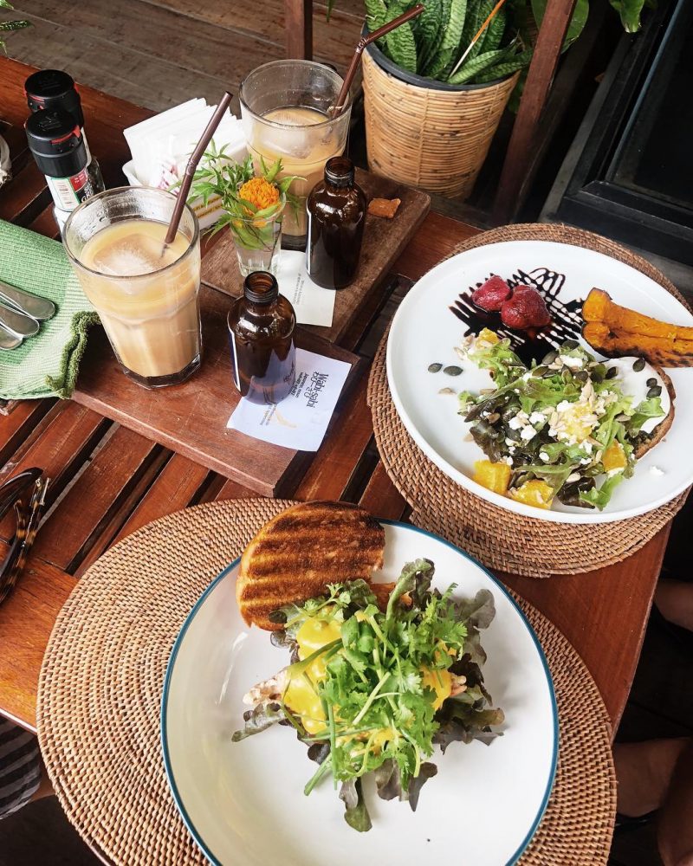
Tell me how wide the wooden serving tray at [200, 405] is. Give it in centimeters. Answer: Probably around 13.1 centimeters.
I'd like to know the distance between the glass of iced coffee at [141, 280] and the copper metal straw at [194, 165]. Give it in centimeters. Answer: Approximately 8.8 centimeters.
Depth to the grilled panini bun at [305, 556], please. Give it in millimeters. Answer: About 710 millimeters.
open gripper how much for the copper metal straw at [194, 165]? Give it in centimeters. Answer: Approximately 0.6 centimeters.
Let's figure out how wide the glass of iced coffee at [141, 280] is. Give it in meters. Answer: Around 0.087 meters across.
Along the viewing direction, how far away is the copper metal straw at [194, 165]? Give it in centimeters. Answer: It's roughly 70.6 centimeters from the lens.
